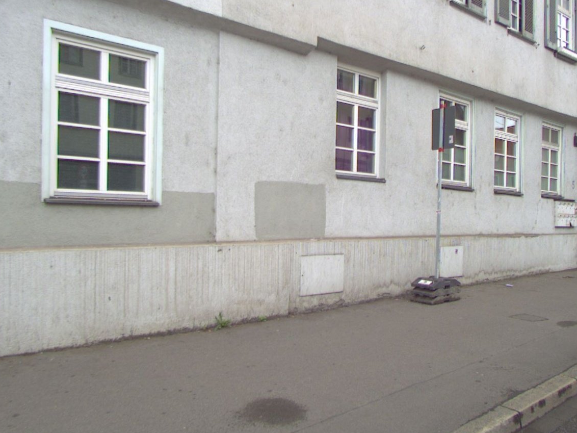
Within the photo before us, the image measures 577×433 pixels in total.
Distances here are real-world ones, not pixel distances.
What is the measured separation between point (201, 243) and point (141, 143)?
124 cm

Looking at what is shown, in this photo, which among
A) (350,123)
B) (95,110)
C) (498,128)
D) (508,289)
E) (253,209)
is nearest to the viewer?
(95,110)

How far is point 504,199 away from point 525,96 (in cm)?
207

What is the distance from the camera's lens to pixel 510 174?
1081 cm

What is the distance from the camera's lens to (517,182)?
10.9 m

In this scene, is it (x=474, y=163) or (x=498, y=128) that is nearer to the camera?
(x=474, y=163)

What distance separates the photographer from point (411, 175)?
838cm

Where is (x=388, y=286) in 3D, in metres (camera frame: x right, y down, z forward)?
(1.57, 1.05, 7.90)

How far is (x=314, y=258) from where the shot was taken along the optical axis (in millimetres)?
6871

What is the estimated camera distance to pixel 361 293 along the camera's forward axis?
748cm

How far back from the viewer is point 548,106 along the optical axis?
11104mm

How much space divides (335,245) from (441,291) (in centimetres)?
184

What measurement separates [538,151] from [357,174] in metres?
5.89

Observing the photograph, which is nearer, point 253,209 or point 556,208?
point 253,209

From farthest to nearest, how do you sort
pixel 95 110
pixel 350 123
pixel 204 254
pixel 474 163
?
pixel 474 163 → pixel 350 123 → pixel 204 254 → pixel 95 110

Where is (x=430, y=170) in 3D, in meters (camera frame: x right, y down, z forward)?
(2.48, -0.77, 8.76)

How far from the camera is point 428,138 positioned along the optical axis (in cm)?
867

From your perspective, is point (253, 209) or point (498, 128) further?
point (498, 128)

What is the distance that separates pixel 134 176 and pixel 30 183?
3.48ft

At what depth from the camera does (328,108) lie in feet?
23.5

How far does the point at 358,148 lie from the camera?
777 centimetres

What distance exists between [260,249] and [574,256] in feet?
31.1

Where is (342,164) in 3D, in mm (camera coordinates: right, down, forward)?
(857, -777, 7942)
